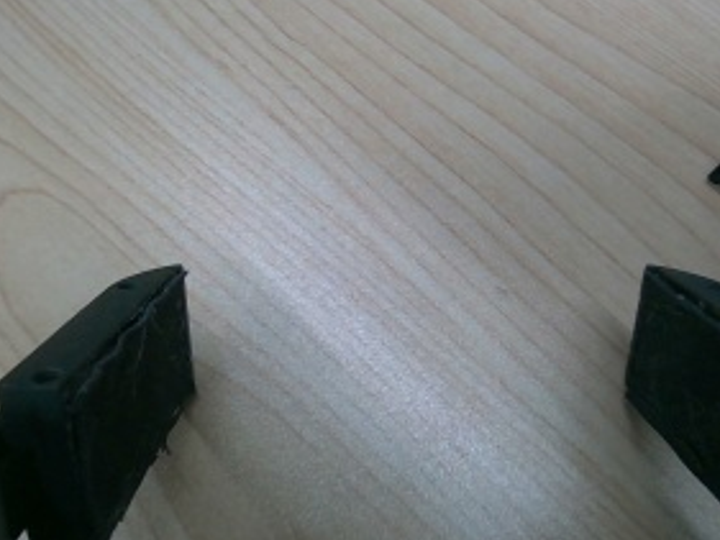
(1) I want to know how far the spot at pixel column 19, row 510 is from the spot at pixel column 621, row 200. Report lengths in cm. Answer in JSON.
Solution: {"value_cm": 11.8}
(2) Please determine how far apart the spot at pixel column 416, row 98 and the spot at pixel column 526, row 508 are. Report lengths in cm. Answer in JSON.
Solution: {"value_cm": 9.0}
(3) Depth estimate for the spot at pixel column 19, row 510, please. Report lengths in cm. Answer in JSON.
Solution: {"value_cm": 6.3}
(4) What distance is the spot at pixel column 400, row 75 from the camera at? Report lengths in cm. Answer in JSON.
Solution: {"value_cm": 13.4}
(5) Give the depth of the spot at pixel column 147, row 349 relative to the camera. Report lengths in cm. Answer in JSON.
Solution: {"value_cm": 7.7}
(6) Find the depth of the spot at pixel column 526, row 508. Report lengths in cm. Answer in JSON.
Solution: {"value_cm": 9.4}
